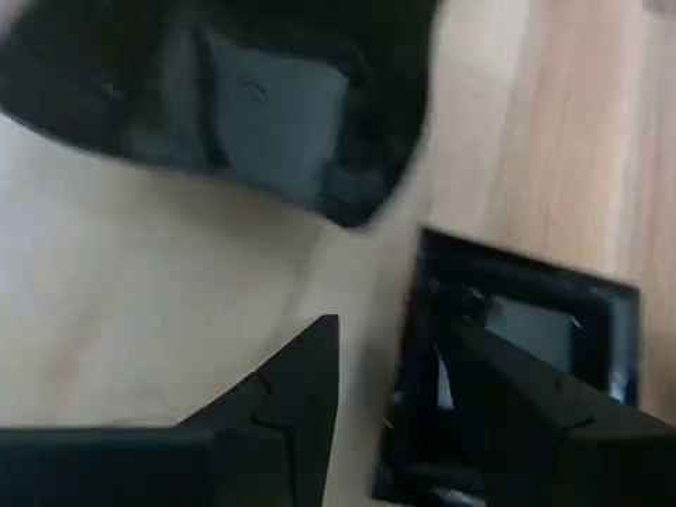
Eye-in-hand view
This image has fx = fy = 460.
### For this image, determine the depth of the flat plate seen at (x=535, y=330). Answer in a sentence.
The distance from the camera to the flat plate seen at (x=535, y=330) comes out to 115 millimetres.

### For this image, determine the depth of pixel (x=455, y=389). Answer in a sentence.
The distance from the camera to pixel (x=455, y=389) comes out to 96 millimetres.

### For this image, determine the depth of pixel (x=237, y=362). Answer in a sentence.
The distance from the camera to pixel (x=237, y=362) comes out to 110 millimetres.

### For this image, determine the depth of pixel (x=420, y=296). Answer in a sentence.
The distance from the camera to pixel (x=420, y=296) comes out to 117 millimetres.

### For this image, determine the depth of pixel (x=23, y=454). Answer in a sentence.
The distance from the camera to pixel (x=23, y=454) comes out to 35 millimetres.

### For this image, determine the depth of pixel (x=555, y=387). Answer in a sentence.
The distance from the camera to pixel (x=555, y=387) comes out to 68 millimetres.

### Is pixel (x=383, y=430) in excess of 80 millimetres from the lens? True or false?
true

### Could you estimate how far pixel (x=223, y=386) is from the camera? Answer in a sentence.
The camera sees pixel (x=223, y=386) at a depth of 108 millimetres.

